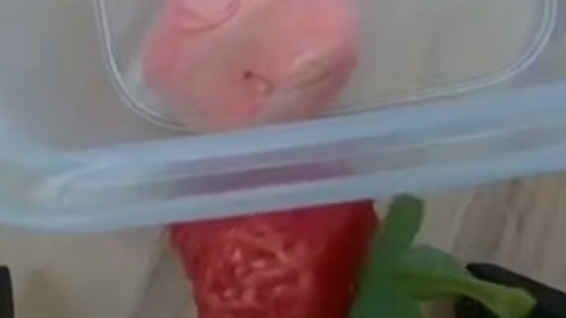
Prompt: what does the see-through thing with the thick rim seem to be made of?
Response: clear plastic

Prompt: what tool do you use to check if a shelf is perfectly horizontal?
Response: a spirit level

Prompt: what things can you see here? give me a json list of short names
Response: ["strawberry", "green stem", "clear container", "pale pink shape", "black gripper tips", "wood-look surface"]

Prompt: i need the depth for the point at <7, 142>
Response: 11.4 cm

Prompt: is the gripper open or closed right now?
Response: it looks open, with its dark tips far apart at the two sides.

